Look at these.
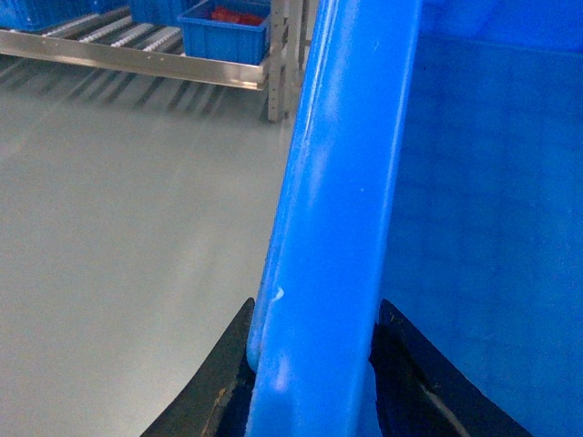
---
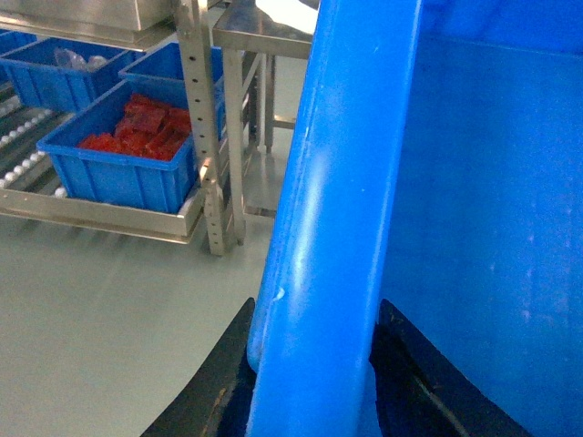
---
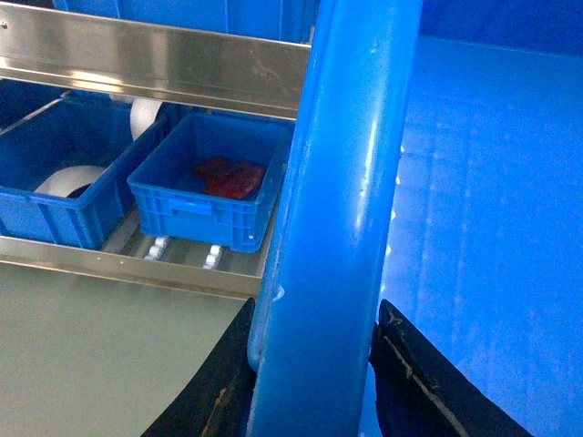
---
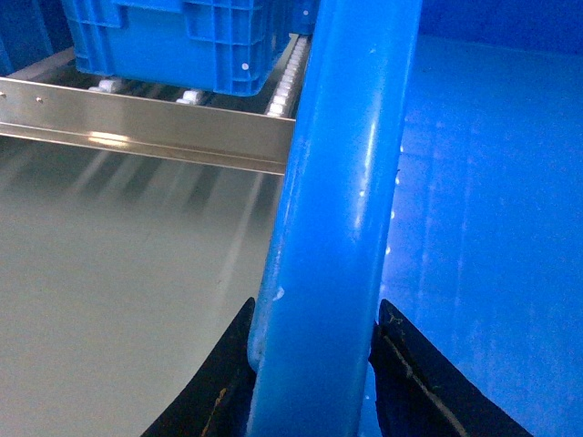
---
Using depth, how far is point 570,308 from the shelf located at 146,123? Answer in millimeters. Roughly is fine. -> Around 551 mm.
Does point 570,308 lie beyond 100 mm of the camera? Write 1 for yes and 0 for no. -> 1
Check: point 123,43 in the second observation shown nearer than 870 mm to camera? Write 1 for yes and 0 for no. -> 1
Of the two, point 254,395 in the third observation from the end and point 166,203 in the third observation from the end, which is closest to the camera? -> Point 254,395 in the third observation from the end.
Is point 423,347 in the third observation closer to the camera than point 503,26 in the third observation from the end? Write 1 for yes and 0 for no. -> 1
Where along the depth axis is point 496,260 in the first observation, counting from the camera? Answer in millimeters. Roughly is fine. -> Around 212 mm.
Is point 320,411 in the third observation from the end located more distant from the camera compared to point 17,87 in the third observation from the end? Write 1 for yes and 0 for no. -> 0
